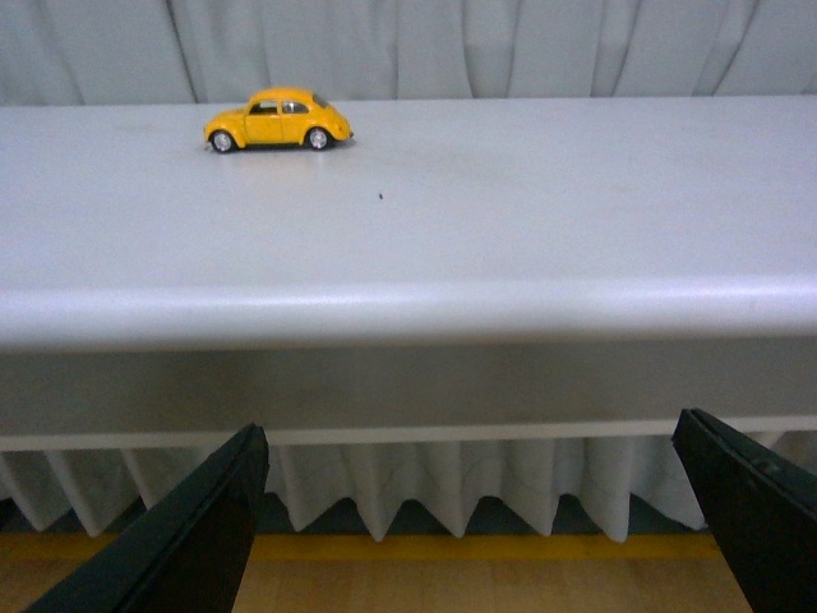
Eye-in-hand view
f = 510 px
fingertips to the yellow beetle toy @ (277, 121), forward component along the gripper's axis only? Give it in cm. 34.4
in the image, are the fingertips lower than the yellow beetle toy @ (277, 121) yes
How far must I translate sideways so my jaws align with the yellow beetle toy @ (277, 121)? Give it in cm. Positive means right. -11.2
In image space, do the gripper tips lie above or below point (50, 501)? above
